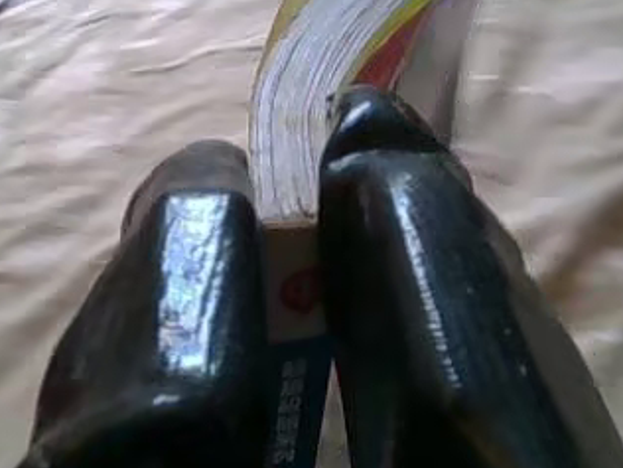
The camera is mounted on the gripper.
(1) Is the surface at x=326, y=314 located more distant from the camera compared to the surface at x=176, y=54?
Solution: nope
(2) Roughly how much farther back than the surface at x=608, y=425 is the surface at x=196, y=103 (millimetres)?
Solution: 538 millimeters
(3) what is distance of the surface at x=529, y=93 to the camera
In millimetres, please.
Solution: 521 millimeters
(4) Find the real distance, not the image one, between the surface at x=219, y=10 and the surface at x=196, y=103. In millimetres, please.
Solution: 131 millimeters
